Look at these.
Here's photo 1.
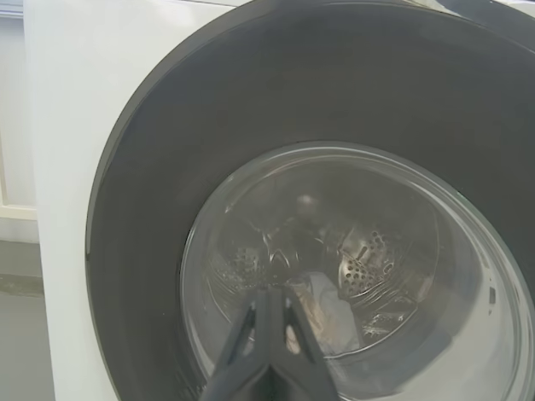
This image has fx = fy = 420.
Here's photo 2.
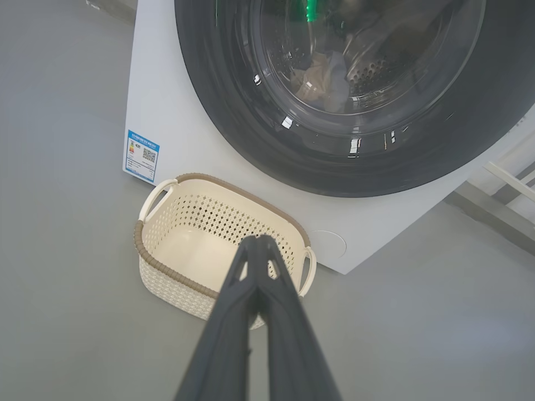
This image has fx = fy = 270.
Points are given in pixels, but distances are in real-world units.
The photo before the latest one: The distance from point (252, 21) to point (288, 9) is 1 inch.
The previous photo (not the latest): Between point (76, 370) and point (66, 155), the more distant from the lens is point (76, 370).
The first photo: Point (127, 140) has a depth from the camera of 13 inches.
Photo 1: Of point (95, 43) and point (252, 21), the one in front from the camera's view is point (252, 21).
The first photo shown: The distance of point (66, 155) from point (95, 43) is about 4 inches.
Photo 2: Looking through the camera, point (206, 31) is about 14 inches away.
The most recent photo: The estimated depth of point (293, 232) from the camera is 21 inches.
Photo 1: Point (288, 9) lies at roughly 10 inches from the camera.
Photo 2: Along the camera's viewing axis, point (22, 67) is 25 inches out.
